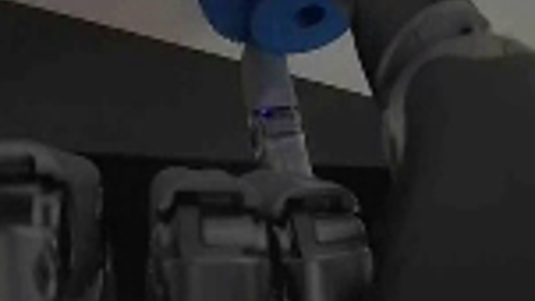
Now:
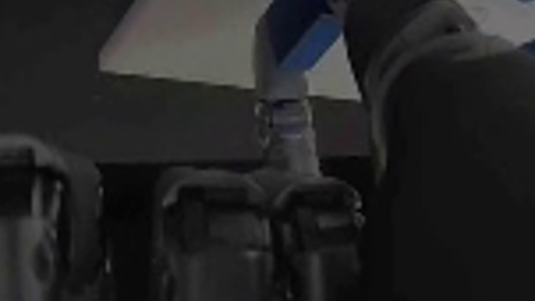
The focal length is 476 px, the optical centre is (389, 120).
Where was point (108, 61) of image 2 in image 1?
out of view
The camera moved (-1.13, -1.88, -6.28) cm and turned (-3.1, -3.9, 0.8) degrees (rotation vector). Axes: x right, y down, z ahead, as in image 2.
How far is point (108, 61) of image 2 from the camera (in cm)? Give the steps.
In image 1: out of view, so can't triangulate
Depth ≈ 15.9 cm
